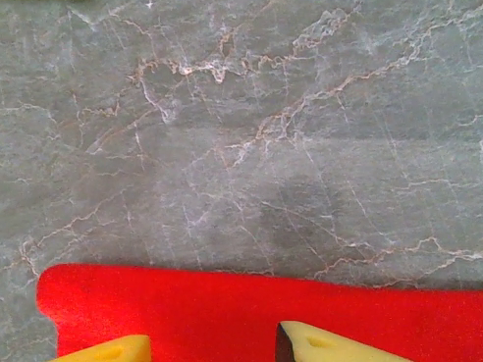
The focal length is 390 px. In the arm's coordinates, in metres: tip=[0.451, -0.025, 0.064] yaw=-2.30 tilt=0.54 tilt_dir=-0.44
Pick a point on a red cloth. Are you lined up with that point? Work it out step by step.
Red cloth: pixel (210, 322)
Going straight down, the gripper lands at: (234, 306)
Gap right in the image ≈ -0.009 m
Gap up in the image ≈ -0.005 m
Image right, in the arm's axes = (cos(yaw), sin(yaw)) = (cos(-2.30), sin(-2.30)) = (-0.666, -0.746)
Image up, in the arm's axes = (-sin(yaw), cos(yaw)) = (0.746, -0.666)
Move = gap right · image right + gap up · image up = -0.009 · (-0.666, -0.746) + (-0.005) · (0.746, -0.666) = (0.002, 0.010) m
Goal = tip + move = (0.451, -0.025) + (0.002, 0.010) = (0.453, -0.015) m
Distance to move = √(0.002² + 0.010²) = 0.010 m
Lined up (within 0.02 m)? 0.010 < 0.02, so yes
